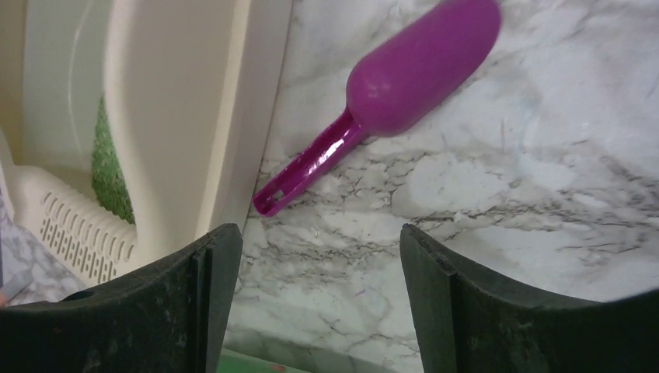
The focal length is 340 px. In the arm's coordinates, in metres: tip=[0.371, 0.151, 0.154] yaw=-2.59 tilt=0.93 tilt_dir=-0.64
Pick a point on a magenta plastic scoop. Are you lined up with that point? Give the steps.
Magenta plastic scoop: at (410, 73)
Going straight down, the gripper lands at: (399, 207)
Error right in the image ≈ 0.019 m
Error up in the image ≈ 0.090 m
Image right, in the arm's axes = (cos(yaw), sin(yaw)) = (cos(-2.59), sin(-2.59)) = (-0.852, -0.524)
Image up, in the arm's axes = (-sin(yaw), cos(yaw)) = (0.524, -0.852)
Move = error right × image right + error up × image up = 0.019 × (-0.852, -0.524) + 0.090 × (0.524, -0.852) = (0.031, -0.087) m
New position = tip + move = (0.371, 0.151) + (0.031, -0.087) = (0.402, 0.064) m
Distance to move = √(0.031² + (-0.087)²) = 0.092 m
Lined up (within 0.02 m)? 0.092 ≥ 0.02, so no
